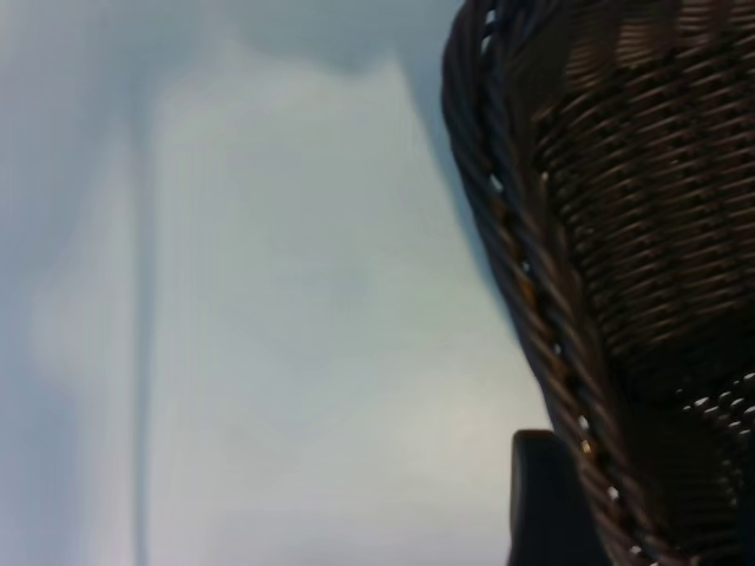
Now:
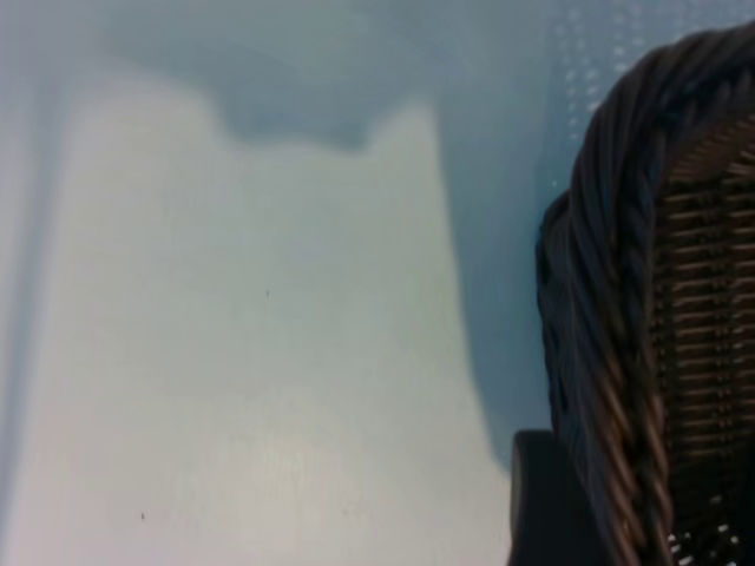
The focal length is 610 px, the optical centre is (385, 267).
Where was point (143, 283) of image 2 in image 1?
[200, 242]
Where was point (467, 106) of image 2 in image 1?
[413, 41]
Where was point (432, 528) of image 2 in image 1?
[474, 407]
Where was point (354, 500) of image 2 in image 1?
[401, 390]
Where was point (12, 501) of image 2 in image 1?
[149, 417]
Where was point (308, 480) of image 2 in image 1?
[359, 377]
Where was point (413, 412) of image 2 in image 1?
[432, 310]
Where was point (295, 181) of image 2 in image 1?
[291, 138]
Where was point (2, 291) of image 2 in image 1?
[107, 265]
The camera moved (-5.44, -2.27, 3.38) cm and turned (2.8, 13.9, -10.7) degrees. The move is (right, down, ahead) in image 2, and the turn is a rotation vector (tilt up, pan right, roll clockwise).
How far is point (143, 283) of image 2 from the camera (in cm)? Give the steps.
Same point in image 1: (200, 242)
Lens distortion: small
Without the rotation = (200, 242) rotated by (-2.8, -13.9, 10.7) degrees = (30, 218)
Disparity in x = 30 - 143 = -113 px
Pixels from centre = 30 - 385 = -355 px
Depth = (focal length × move right - pixels from centre × move ahead) / disparity = (610 × (-5.44) - (-355) × 3.38) / (-113) = (-3318.4 - (-1199.9)) / (-113) = -2118.5 / (-113) = 18.7 cm
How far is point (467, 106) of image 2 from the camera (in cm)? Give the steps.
Same point in image 1: (413, 41)
Lens distortion: small
Without the rotation = (413, 41) rotated by (-2.8, -13.9, 10.7) degrees = (304, 67)
Disparity in x = 304 - 467 = -163 px
Pixels from centre = 304 - 385 = -81 px
Depth = (focal length × move right - pixels from centre × move ahead) / disparity = (610 × (-5.44) - (-81) × 3.38) / (-163) = (-3318.4 - (-273.78)) / (-163) = -3044.62 / (-163) = 18.7 cm
